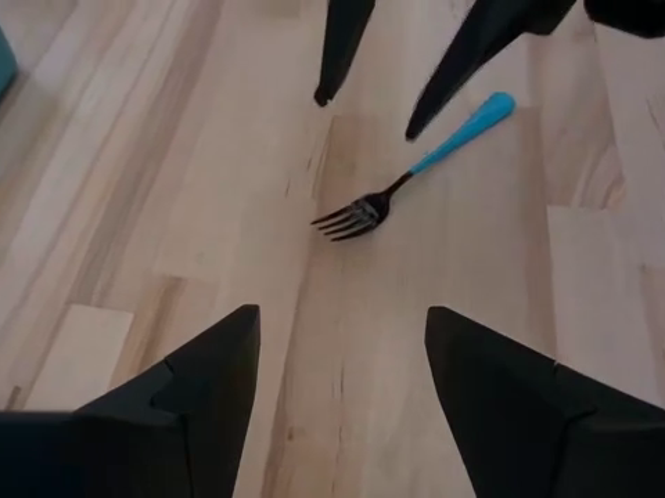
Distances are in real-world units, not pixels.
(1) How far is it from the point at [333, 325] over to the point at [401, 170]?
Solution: I get 11 cm.
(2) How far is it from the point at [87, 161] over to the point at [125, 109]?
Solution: I get 5 cm.
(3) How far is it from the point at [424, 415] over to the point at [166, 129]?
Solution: I get 26 cm.
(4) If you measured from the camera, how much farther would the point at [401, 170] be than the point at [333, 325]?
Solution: Around 5 cm, I think.
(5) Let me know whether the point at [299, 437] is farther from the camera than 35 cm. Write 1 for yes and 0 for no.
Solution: 0
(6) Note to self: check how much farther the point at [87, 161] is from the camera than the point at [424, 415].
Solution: It's 8 cm deeper.
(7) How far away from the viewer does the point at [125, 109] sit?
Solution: 33 cm from the camera.
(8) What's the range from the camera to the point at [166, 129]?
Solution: 32 cm from the camera.
